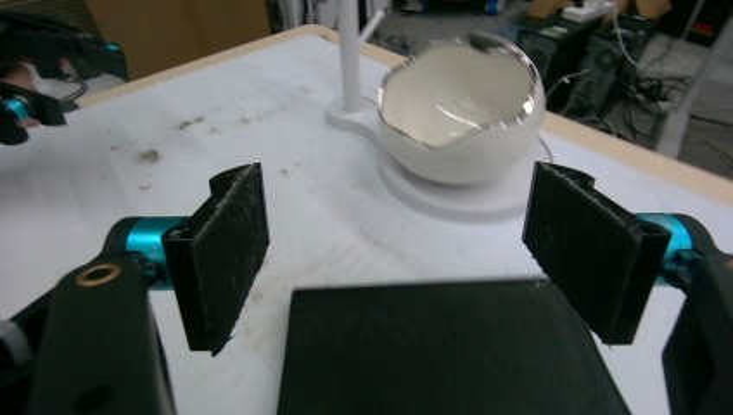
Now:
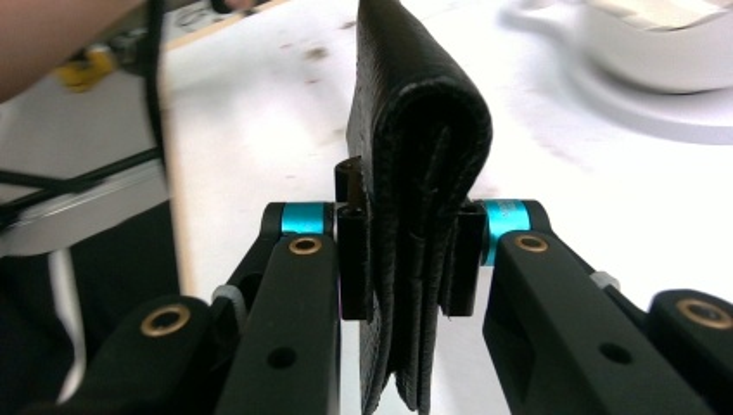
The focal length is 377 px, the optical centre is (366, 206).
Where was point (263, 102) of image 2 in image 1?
[84, 213]
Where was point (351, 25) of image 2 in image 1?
[187, 125]
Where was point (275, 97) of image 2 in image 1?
[99, 206]
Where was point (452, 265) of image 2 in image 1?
on the gripper
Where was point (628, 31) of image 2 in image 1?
[411, 146]
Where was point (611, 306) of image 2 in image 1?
on the gripper
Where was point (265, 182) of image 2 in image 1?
hidden
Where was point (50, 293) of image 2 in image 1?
out of view
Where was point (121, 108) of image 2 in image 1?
out of view
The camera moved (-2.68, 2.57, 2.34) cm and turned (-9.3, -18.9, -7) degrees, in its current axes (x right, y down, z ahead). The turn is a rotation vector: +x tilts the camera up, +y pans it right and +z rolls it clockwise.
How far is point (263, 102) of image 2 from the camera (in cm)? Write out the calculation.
Same point in image 1: (84, 213)
Lens distortion: small
Corrected for the turn = (84, 213) rotated by (9.3, 18.9, 7) degrees = (246, 132)
Parallax in y = 132 − 102 = 30 px
Pixels from centre = 132 − 206 = -74 px
Depth = (focal length × move down − pixels from centre × move ahead) / parallax = (377 × 2.57 − (-74) × 2.34) / 30 = (968.89 − (-173.16)) / 30 = 1142.05 / 30 = 38.1 cm
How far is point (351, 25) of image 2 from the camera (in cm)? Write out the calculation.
Same point in image 1: (187, 125)
Lens distortion: small
Corrected for the turn = (187, 125) rotated by (9.3, 18.9, 7) degrees = (332, 55)
Parallax in y = 55 − 25 = 30 px
Pixels from centre = 55 − 206 = -151 px
Depth = (focal length × move down − pixels from centre × move ahead) / parallax = (377 × 2.57 − (-151) × 2.34) / 30 = (968.89 − (-353.34)) / 30 = 1322.23 / 30 = 44.1 cm
